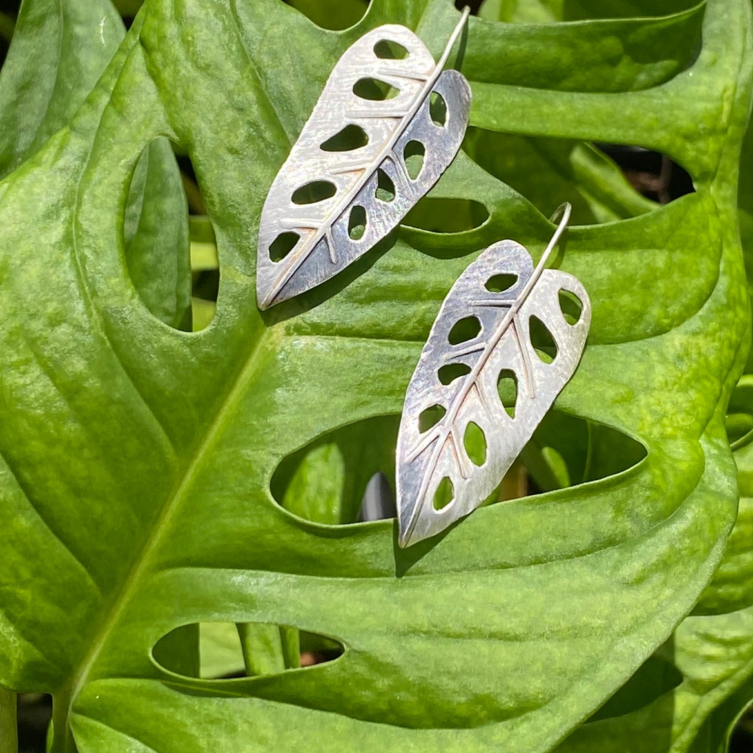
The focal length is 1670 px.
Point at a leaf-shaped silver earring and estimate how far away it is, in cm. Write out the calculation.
Pixel: (485, 381)
Edges: (405, 543), (570, 207)
Size in pixels = √((570 − 405)² + (543 − 207)²) = 374 px
True size ≈ 4.8 cm
Depth = focal length × true size ÷ size in pixels = 1670 × 4.8 ÷ 374 = 21.4 cm
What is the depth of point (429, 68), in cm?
22.1
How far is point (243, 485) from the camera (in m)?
0.220
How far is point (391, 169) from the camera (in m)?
0.219
